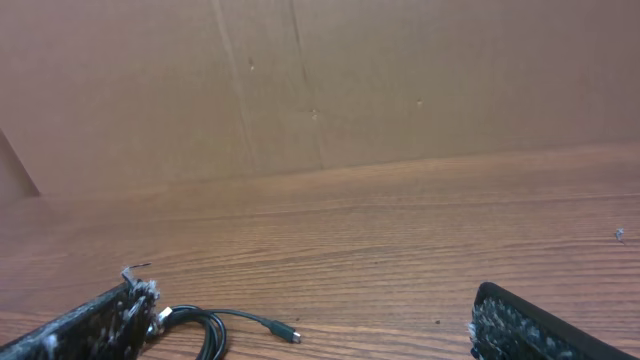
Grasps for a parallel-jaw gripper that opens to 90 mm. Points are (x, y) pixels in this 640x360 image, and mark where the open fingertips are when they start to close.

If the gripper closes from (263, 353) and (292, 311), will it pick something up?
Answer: Yes

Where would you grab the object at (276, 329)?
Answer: [[250, 337], [269, 313]]

